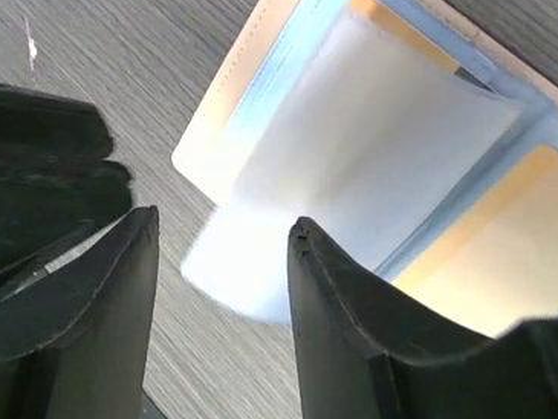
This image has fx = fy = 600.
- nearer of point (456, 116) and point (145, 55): point (456, 116)
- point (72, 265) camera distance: 4.1 in
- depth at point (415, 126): 6.5 in
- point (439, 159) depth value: 6.6 in
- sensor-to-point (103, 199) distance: 5.4 in
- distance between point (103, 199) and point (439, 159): 3.6 in
